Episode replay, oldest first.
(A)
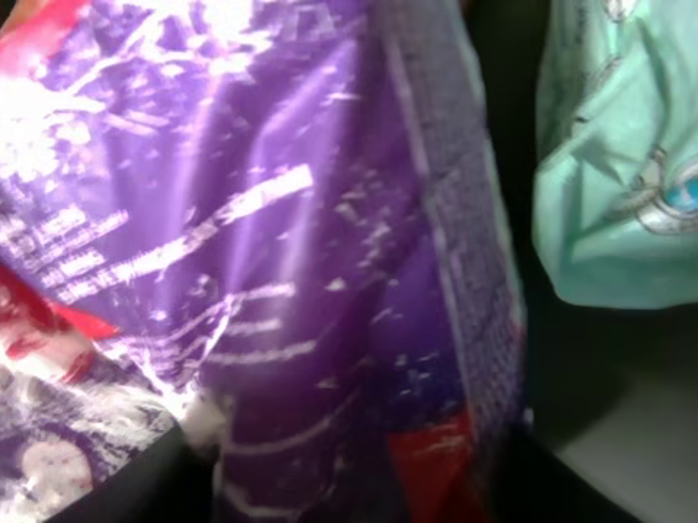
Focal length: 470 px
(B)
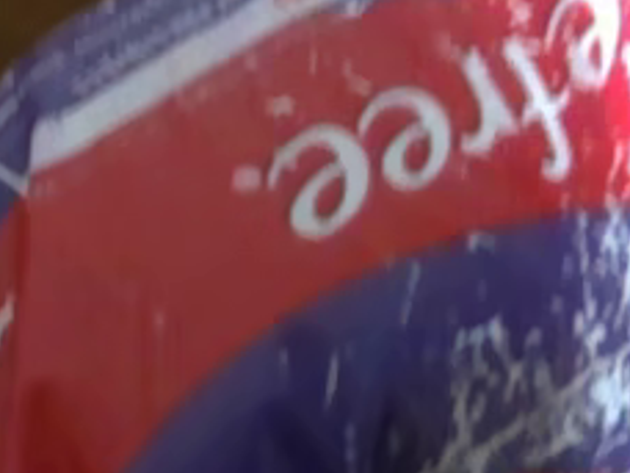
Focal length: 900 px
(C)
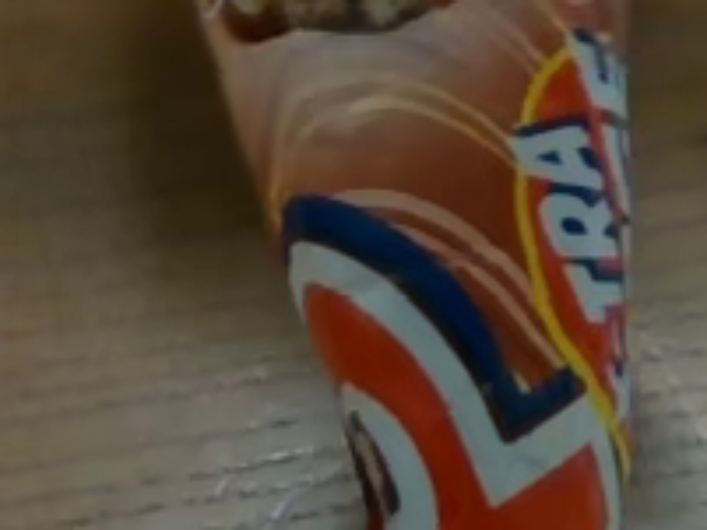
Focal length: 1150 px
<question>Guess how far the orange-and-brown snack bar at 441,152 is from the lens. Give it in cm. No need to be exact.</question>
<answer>7</answer>
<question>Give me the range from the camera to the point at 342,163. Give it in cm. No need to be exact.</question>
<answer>8</answer>
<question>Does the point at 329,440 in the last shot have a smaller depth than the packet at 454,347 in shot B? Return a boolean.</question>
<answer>false</answer>
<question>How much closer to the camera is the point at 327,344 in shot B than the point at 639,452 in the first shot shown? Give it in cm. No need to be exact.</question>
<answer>5</answer>
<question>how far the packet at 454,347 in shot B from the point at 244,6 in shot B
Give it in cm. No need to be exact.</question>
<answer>4</answer>
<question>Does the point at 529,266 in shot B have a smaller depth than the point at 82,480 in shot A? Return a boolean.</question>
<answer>true</answer>
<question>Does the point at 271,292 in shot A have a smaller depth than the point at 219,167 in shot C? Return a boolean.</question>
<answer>true</answer>
